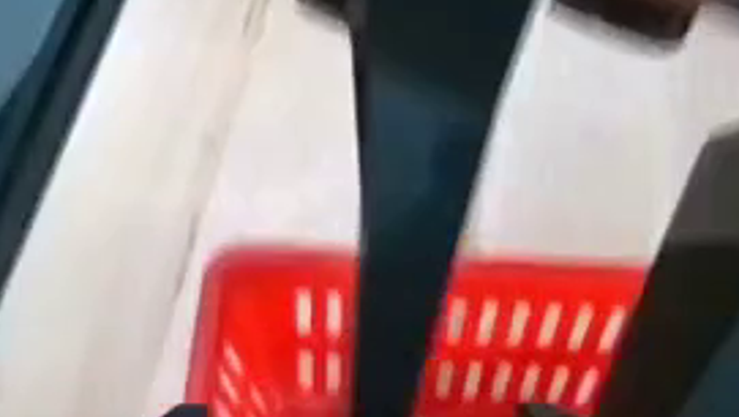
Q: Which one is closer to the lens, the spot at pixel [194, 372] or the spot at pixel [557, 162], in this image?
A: spot at pixel [194, 372]
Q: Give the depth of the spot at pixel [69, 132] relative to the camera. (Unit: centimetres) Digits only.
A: 28.4
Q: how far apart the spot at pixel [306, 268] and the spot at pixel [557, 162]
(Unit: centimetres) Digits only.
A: 11.7
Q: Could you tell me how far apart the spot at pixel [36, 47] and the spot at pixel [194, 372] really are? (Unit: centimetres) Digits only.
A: 17.4
